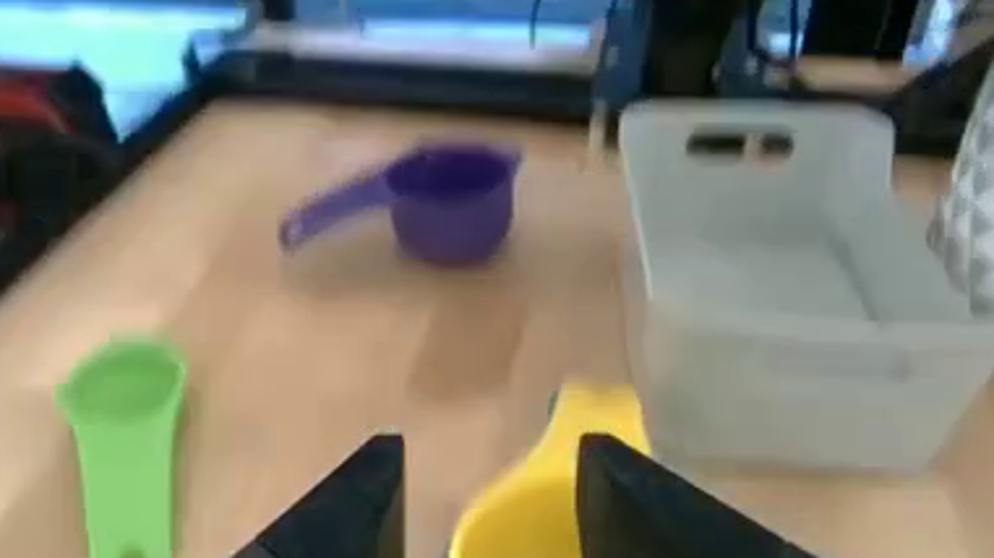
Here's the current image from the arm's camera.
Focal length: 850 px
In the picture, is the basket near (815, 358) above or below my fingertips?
Above.
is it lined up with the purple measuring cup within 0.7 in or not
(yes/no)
No.
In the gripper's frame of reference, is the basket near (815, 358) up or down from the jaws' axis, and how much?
Down: 2.5 in.
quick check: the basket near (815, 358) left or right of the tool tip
Right.
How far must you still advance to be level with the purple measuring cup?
16.0 in.
